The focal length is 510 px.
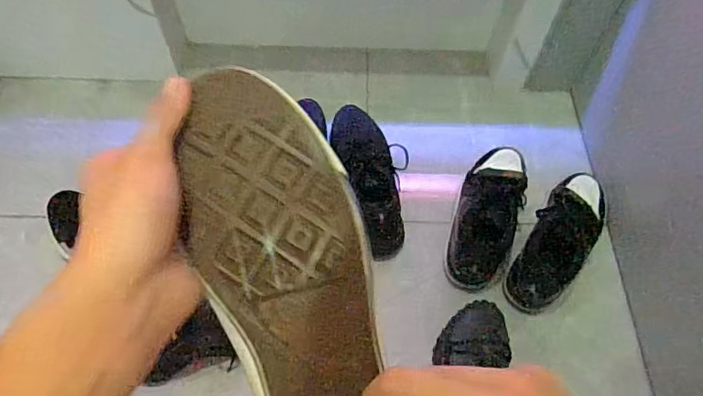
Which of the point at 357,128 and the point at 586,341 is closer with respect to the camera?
the point at 586,341

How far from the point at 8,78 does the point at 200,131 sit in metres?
0.99

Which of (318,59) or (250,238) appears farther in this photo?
(318,59)

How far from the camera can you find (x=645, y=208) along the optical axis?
0.82m

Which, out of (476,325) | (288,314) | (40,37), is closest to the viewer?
(288,314)

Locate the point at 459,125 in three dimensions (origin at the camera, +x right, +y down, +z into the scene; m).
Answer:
(0.225, -0.151, 1.058)

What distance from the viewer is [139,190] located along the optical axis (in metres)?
0.26

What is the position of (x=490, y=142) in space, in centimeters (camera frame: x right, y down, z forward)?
(27.9, -11.1, 102.4)

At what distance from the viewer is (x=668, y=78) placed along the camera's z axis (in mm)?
769

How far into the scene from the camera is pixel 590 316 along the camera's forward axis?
0.86m

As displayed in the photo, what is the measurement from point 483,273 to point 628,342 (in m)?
0.26

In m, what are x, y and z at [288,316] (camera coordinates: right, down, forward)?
(-0.035, 0.066, 0.285)

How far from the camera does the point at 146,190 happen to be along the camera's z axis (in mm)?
263

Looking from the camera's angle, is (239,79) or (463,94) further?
(463,94)

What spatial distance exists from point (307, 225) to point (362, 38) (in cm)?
93.7

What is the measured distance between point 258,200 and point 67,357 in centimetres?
12.1

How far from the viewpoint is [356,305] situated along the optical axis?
0.944 ft

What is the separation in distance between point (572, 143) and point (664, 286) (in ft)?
1.16

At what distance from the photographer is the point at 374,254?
35.41 inches

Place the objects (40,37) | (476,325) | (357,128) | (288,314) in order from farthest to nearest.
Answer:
(40,37)
(357,128)
(476,325)
(288,314)

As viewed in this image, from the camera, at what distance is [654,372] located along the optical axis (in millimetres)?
798

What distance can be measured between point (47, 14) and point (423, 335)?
985mm

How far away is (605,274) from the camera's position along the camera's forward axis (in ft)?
2.90
